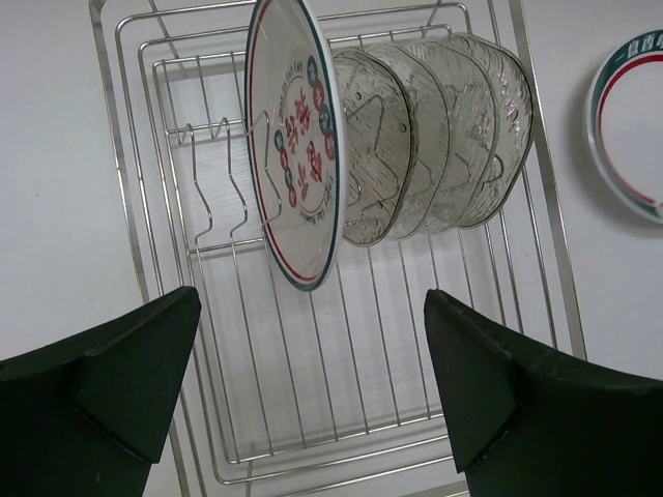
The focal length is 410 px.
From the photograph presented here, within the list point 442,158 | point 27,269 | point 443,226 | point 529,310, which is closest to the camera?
point 442,158

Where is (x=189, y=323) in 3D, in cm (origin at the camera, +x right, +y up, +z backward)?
(-4.7, -2.5, -14.1)

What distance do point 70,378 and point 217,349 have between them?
31.7cm

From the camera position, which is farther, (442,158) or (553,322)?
(553,322)

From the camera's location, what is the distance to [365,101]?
1.037ft

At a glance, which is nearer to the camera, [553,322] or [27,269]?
[27,269]

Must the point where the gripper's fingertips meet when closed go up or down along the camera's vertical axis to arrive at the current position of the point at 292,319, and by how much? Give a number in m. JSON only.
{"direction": "down", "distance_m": 0.047}

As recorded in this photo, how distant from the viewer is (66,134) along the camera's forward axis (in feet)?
1.227

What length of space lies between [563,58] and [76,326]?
1.813ft

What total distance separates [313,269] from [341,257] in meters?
0.136

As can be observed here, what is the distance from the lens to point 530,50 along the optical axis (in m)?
0.417

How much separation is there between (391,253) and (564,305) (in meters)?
0.192

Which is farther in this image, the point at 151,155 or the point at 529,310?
the point at 529,310

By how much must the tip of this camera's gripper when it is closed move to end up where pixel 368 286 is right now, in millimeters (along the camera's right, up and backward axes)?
(49, -16, -248)

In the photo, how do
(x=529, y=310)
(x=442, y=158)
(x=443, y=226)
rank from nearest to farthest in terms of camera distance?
(x=442, y=158) → (x=443, y=226) → (x=529, y=310)

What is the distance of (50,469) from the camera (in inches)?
2.90

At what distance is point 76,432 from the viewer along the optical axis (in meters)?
0.079

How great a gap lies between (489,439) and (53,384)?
0.290 feet

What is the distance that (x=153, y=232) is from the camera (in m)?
0.378

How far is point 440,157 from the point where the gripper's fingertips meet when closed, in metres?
0.165

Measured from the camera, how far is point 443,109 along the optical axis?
0.264 metres

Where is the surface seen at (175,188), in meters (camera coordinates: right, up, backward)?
(-0.138, 0.059, -0.378)

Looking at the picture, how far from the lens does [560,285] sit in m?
0.418

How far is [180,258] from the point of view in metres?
0.380

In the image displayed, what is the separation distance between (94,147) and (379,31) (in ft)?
0.969

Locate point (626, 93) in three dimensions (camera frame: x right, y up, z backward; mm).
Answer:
(307, 161, -408)

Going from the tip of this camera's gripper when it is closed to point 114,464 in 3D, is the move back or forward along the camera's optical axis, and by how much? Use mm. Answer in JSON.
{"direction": "back", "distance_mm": 57}
